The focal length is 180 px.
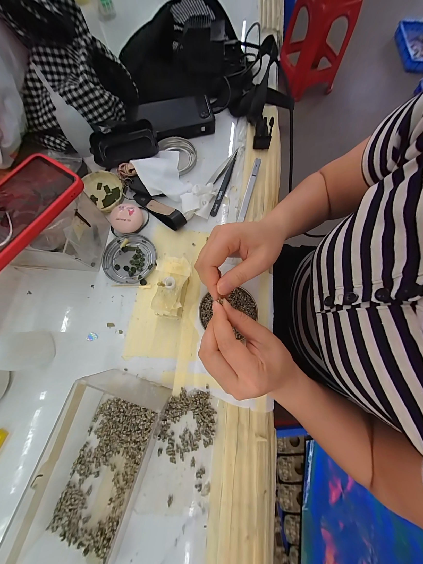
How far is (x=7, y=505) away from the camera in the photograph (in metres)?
0.208

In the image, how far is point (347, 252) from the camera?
0.206m

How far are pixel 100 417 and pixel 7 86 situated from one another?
1.513ft

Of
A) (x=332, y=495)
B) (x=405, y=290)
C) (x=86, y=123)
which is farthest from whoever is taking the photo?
(x=332, y=495)

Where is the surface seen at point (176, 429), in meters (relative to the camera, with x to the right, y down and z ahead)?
(-0.043, 0.183, 0.228)

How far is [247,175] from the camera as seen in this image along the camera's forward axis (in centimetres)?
32.3

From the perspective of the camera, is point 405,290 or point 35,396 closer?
point 405,290

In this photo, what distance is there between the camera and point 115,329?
25.9 centimetres

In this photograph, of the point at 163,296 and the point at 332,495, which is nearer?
the point at 163,296

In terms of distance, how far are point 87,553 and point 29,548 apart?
2.20 inches

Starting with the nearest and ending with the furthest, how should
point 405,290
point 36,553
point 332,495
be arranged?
point 405,290 → point 36,553 → point 332,495

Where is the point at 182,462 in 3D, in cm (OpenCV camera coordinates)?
(-3.4, 21.5, 21.8)

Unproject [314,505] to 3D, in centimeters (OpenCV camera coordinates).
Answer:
(23.3, 50.6, 41.7)

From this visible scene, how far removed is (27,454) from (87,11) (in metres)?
0.891

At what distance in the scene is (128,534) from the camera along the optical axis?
20.6cm

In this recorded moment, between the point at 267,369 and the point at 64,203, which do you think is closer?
the point at 267,369

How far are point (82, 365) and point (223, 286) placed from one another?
22.4 centimetres

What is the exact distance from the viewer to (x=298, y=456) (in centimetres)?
44.5

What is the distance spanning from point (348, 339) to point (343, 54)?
2.293m

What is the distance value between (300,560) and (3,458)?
24.10 inches

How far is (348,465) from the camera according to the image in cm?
23.8

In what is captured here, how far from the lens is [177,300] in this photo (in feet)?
0.771

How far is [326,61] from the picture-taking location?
1.596 m
